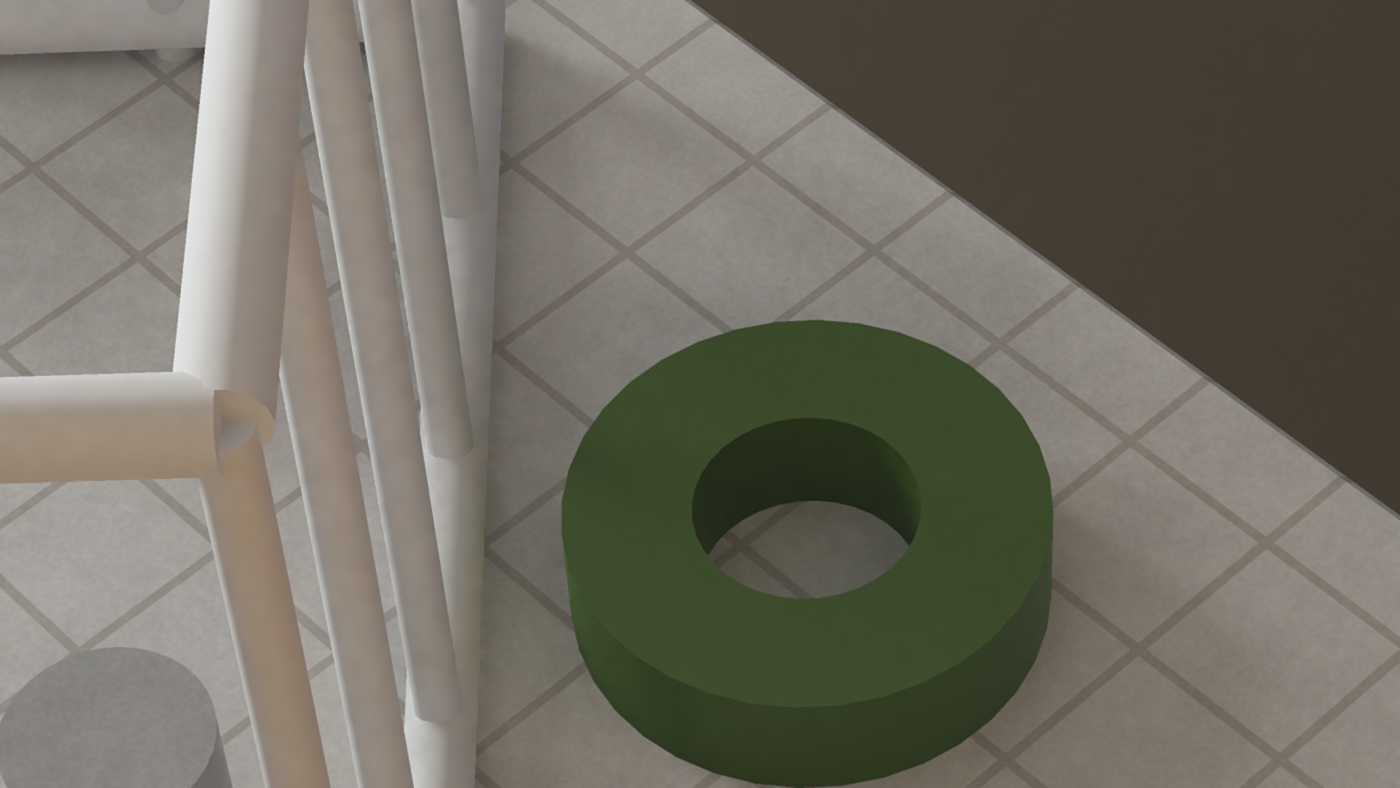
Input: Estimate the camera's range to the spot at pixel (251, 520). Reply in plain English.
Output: From the viewpoint of this photo, the spot at pixel (251, 520) is 16.3 inches away.
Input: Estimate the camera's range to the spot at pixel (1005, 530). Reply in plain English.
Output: From the viewpoint of this photo, the spot at pixel (1005, 530) is 23.8 inches away.
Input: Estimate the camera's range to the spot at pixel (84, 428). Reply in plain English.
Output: From the viewpoint of this photo, the spot at pixel (84, 428) is 15.8 inches away.
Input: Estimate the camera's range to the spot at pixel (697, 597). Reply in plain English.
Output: From the viewpoint of this photo, the spot at pixel (697, 597) is 23.6 inches away.
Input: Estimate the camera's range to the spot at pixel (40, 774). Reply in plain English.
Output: From the viewpoint of this photo, the spot at pixel (40, 774) is 22.1 inches away.
